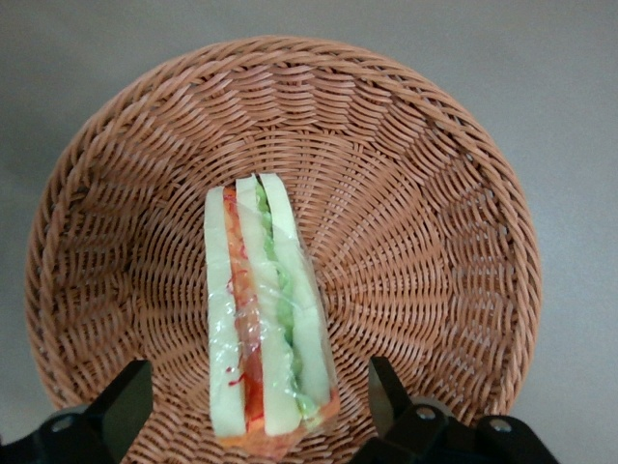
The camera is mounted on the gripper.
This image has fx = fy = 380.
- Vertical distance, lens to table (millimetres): 260
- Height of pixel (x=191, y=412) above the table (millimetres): 22
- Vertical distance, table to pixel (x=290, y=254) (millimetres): 75
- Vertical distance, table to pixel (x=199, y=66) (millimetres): 54
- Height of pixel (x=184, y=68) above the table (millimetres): 53
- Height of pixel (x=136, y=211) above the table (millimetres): 18
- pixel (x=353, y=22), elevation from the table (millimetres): 0
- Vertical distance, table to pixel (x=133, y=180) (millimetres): 29
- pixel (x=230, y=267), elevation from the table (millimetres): 83
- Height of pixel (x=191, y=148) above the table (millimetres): 19
